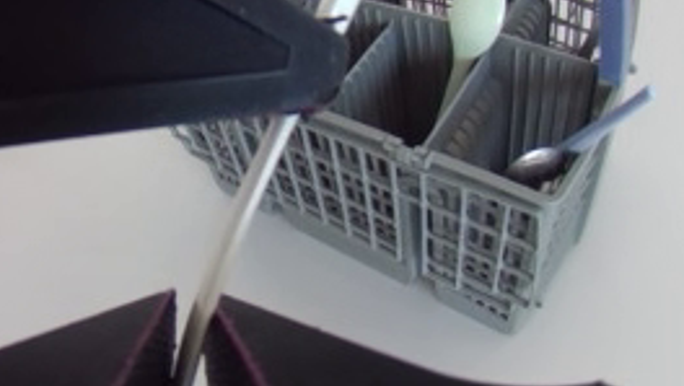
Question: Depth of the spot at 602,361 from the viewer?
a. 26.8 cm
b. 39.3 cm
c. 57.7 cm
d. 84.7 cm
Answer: a. 26.8 cm

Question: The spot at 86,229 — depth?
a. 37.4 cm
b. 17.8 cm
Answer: a. 37.4 cm

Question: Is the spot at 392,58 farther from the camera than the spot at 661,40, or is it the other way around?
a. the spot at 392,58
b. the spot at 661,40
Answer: b. the spot at 661,40

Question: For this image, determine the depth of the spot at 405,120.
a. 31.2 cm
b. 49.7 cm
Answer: a. 31.2 cm

